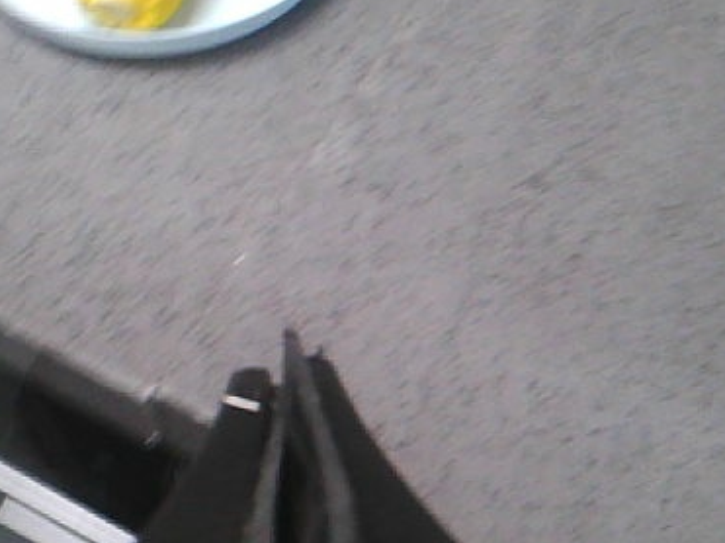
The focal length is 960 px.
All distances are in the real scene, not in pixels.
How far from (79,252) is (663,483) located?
0.210 m

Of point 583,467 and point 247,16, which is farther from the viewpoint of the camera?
point 247,16

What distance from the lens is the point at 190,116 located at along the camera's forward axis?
386mm

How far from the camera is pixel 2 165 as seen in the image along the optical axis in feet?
1.190

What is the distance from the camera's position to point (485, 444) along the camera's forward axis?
12.70 inches

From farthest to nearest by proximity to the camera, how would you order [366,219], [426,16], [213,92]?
[426,16] → [213,92] → [366,219]

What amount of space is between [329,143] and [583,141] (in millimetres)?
103

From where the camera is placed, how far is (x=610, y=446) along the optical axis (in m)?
0.327

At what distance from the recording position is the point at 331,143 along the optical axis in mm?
385

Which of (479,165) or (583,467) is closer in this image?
(583,467)

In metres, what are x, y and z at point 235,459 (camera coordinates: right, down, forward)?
(-0.012, 0.017, 0.091)

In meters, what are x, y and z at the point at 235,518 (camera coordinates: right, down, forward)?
(-0.011, 0.020, 0.082)

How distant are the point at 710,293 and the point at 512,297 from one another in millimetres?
71

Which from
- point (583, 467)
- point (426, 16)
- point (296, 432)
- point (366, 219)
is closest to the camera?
point (296, 432)

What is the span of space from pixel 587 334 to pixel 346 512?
0.910 ft

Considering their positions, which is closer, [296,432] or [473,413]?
[296,432]

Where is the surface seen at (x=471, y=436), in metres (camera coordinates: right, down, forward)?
(0.035, 0.053, 0.323)

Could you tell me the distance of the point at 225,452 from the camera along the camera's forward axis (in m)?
0.092

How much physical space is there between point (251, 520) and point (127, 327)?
25.8 centimetres

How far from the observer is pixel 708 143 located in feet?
1.321

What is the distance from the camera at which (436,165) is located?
38.4 cm

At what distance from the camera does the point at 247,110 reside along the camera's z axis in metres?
0.390

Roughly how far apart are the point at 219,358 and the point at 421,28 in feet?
0.609
